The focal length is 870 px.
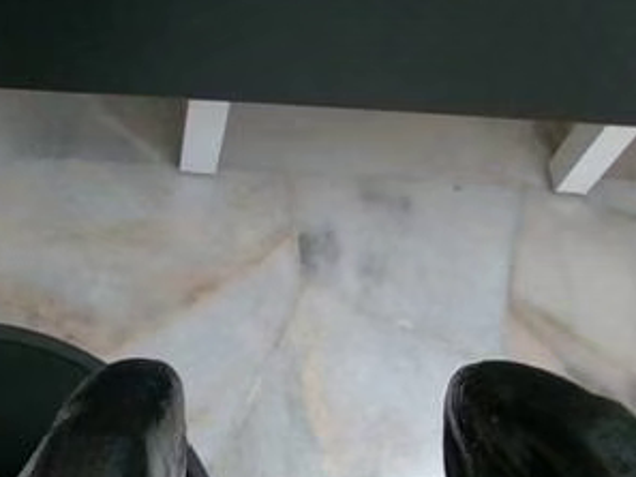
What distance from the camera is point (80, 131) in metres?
0.87

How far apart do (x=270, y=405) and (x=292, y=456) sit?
51 millimetres

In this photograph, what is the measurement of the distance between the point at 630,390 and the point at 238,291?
1.283ft

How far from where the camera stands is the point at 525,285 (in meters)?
0.90

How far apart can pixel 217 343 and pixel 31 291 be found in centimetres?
18.2

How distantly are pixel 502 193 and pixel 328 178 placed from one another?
0.18 m

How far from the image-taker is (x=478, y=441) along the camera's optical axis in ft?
0.29

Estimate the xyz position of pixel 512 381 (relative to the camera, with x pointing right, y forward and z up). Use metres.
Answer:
(0.019, 0.087, -0.014)

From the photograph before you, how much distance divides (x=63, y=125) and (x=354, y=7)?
0.40 metres

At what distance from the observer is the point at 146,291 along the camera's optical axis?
0.81m

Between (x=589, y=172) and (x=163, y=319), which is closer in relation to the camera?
(x=163, y=319)

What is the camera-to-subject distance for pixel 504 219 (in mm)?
933

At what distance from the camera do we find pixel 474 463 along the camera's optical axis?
90mm

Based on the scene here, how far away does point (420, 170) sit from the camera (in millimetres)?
937

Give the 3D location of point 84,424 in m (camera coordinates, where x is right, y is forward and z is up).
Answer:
(-0.020, 0.071, -0.016)

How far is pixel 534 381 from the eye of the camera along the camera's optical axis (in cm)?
8.6

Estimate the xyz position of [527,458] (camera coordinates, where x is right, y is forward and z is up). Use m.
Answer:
(0.018, 0.078, -0.020)

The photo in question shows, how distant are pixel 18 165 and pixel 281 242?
274 mm

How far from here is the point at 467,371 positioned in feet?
0.32
